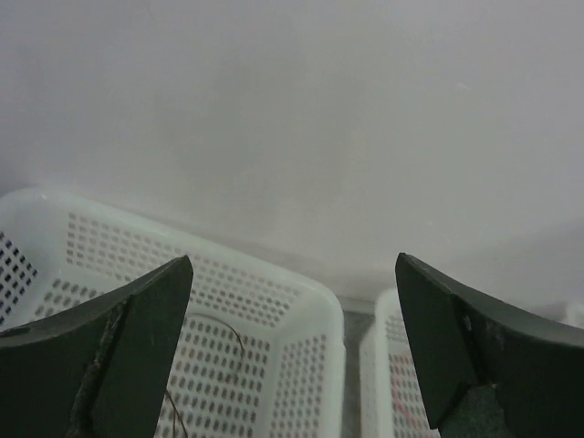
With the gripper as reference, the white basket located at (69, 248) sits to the left.
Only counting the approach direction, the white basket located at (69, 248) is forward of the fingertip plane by 14 cm.
